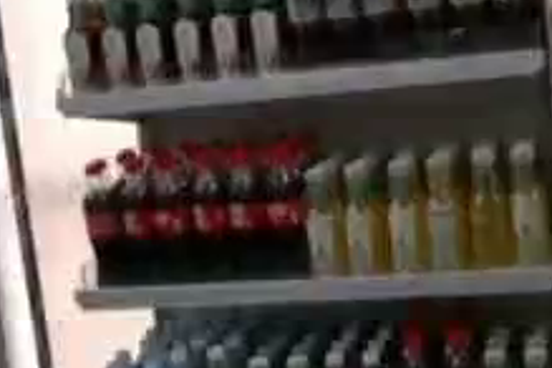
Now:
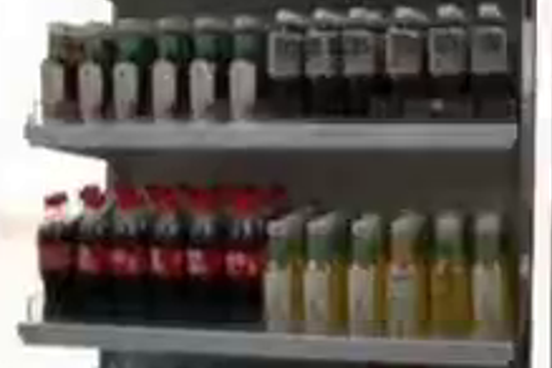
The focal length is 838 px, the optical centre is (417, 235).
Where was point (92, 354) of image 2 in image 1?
[147, 314]
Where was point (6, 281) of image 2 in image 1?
[58, 251]
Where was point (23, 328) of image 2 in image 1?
[80, 295]
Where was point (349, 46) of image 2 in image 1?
out of view
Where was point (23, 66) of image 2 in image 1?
[43, 35]
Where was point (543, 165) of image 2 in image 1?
out of view
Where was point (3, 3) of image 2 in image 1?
out of view
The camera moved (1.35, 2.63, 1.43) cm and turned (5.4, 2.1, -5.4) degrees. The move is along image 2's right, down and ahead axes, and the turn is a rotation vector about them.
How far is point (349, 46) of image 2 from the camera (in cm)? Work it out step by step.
Match in image 1: out of view, so can't triangulate
Depth by eye ≈ 144.4 cm
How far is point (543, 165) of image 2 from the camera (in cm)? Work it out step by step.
Match in image 1: out of view, so can't triangulate
Depth by eye ≈ 123.0 cm
